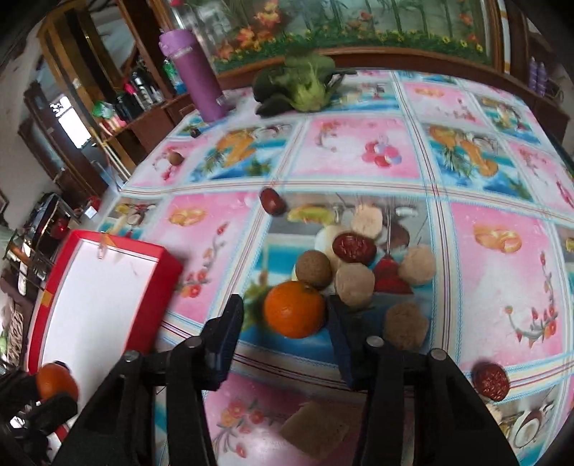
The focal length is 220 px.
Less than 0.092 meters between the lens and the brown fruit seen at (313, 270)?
No.
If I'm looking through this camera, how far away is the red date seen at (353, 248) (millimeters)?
127 millimeters.
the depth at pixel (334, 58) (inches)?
30.1 inches.
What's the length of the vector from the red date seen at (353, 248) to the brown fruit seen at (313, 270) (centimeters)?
2.8 centimeters.
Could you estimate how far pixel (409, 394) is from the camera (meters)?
0.082 meters.
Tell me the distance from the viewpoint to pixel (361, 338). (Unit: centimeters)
7.8 centimeters.
